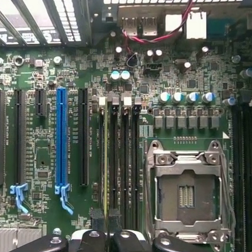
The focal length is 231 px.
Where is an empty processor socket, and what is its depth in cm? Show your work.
Pixel: (187, 196)
Edges: (186, 150), (190, 236)
Size in the image = √((190 − 186)² + (236 − 150)²) = 86 px
True size ≈ 7.9 cm
Distance = focal length × true size / size in the image = 231 × 7.9 / 86 = 21.2 cm
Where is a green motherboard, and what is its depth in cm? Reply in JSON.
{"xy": [42, 160], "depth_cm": 22.2}
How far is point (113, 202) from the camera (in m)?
0.214
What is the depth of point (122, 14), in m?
0.202
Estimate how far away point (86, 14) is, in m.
0.168
